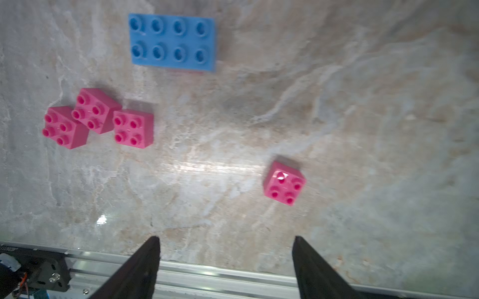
Prompt: Seen from the camera, does reaching the square pink plastic brick at x=285, y=181 from its right put the hand between the blue lego brick at x=170, y=40 and the square pink plastic brick at x=285, y=181?
Options: yes | no
Response: no

Prompt: If the blue lego brick at x=170, y=40 were moved to the opposite side of the gripper, would it then be to the left of the gripper from the camera's view?
Options: yes | no
Response: no

Prompt: If pixels are streamed from the bottom row upward, does the blue lego brick at x=170, y=40 arrive before the square pink plastic brick at x=285, y=181?
Options: no | yes
Response: no

